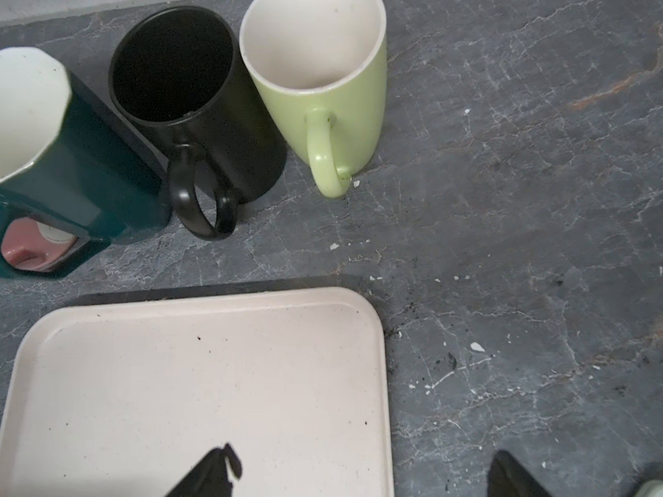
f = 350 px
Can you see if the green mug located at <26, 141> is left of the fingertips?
Yes.
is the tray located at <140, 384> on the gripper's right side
No.
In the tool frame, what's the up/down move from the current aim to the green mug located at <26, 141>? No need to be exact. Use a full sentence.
For the arm to point straight at the green mug located at <26, 141>, its up/down shift in the gripper's own frame is 5cm up.
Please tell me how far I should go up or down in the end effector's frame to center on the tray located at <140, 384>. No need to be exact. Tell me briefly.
Move 10cm down.
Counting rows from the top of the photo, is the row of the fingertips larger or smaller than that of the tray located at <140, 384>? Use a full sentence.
The row number is larger for the fingertips.
